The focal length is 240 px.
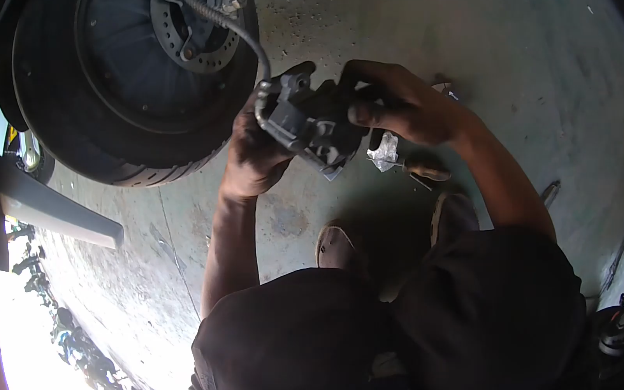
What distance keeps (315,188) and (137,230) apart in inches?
27.84

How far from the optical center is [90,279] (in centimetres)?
107.0

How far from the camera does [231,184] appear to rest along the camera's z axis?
24.8 centimetres

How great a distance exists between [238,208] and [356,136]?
15.3 centimetres

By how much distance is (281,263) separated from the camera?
1.880 feet

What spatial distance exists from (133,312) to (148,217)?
0.756 meters

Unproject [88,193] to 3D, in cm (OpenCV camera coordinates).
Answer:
(-108.1, -1.6, 79.0)

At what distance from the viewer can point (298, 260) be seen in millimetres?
556

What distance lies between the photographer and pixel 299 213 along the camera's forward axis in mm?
525

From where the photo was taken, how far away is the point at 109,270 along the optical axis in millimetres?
900

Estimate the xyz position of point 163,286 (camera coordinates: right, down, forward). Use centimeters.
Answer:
(-57.2, 35.1, 75.3)

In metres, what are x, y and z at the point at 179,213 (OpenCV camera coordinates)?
(-0.387, 0.051, 0.627)

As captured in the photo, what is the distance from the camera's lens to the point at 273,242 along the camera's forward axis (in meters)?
0.565

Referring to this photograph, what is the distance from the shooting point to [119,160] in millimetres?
182

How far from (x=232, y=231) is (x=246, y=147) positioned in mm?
107

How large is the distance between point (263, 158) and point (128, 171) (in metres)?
0.149

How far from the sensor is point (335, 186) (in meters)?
0.491
